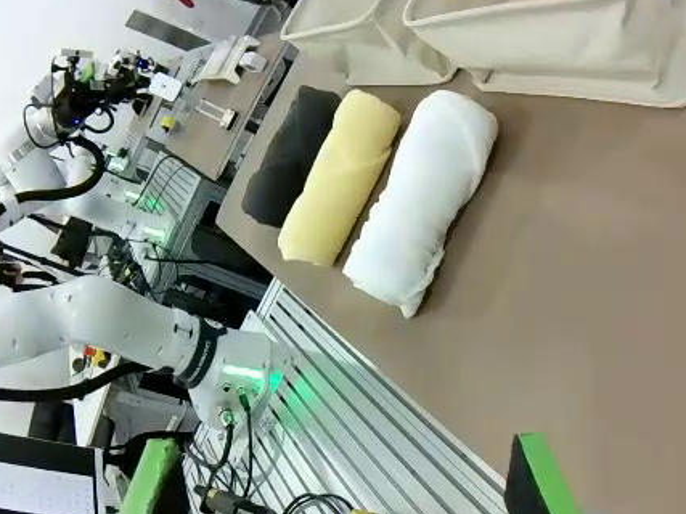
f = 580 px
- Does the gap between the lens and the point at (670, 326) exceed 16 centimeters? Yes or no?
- Yes.
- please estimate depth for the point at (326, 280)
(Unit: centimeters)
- 72.3 centimeters.
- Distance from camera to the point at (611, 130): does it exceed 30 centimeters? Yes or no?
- Yes.
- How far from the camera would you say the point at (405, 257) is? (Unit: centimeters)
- 53.0 centimeters.
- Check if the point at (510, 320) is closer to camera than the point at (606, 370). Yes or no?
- No.
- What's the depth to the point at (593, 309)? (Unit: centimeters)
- 40.6 centimeters.
